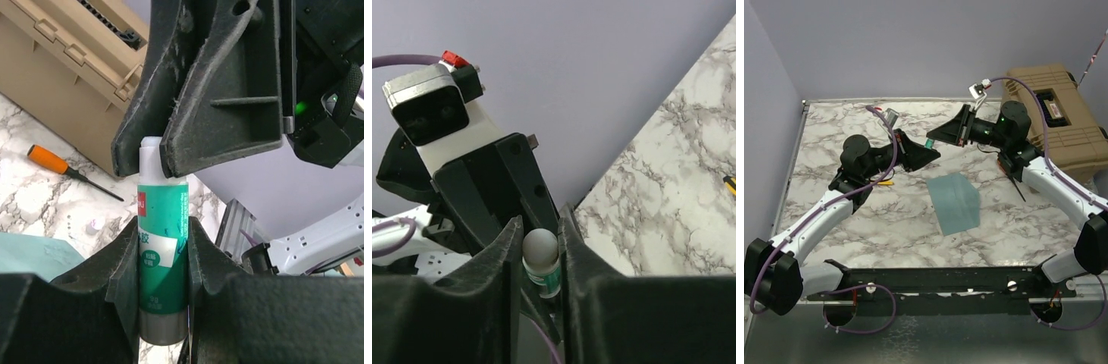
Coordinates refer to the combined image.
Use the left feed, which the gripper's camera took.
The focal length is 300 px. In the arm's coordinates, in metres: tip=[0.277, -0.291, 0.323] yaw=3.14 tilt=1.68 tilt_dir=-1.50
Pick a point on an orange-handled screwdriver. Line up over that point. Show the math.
Orange-handled screwdriver: at (49, 159)
Spot straight below the gripper: (166, 223)
Error right in the picture ≈ -0.052 m
Error up in the picture ≈ 0.297 m
Picture right, in the arm's axes = (cos(yaw), sin(yaw)) = (cos(3.14), sin(3.14)) = (-1.000, 0.002)
Picture up, in the arm's axes = (-sin(yaw), cos(yaw)) = (-0.002, -1.000)
Move = error right × picture right + error up × picture up = -0.052 × (-1.000, 0.002) + 0.297 × (-0.002, -1.000) = (0.051, -0.297) m
New position = tip + move = (0.277, -0.291) + (0.051, -0.297) = (0.328, -0.588) m
Length of the move = √(0.051² + (-0.297)²) = 0.301 m
Lined up before the move (within 0.02 m)? 0.301 ≥ 0.02, so no
